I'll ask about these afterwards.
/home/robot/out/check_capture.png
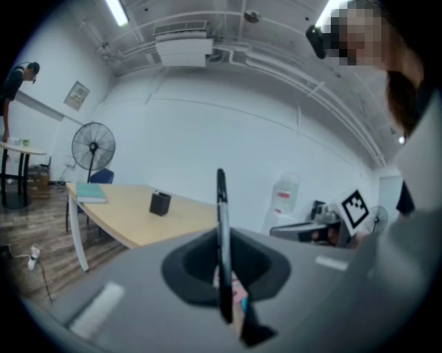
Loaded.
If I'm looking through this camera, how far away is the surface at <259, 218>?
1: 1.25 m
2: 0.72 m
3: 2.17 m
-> 1
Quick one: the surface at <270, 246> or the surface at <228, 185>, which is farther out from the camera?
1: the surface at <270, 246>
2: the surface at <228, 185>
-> 2
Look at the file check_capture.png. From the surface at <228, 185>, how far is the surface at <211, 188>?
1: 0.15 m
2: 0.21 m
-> 2
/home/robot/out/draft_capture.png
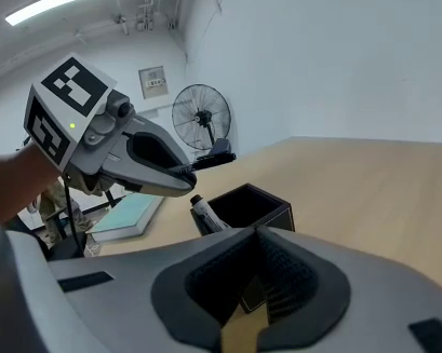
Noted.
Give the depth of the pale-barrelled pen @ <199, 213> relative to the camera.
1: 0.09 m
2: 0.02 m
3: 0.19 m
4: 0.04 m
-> 3
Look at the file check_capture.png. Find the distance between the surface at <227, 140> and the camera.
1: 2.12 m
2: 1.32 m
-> 2
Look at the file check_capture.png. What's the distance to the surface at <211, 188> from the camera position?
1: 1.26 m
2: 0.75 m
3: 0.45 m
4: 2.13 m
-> 1
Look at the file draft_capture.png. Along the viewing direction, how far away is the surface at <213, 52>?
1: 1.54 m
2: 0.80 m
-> 1
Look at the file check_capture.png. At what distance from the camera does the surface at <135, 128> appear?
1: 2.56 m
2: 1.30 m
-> 2
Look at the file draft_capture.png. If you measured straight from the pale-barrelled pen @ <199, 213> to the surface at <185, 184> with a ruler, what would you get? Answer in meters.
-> 0.04 m
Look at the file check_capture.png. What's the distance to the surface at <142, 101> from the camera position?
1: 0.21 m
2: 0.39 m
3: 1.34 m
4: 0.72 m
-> 3
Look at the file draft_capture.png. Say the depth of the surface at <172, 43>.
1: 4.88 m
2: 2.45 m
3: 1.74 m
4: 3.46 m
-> 2
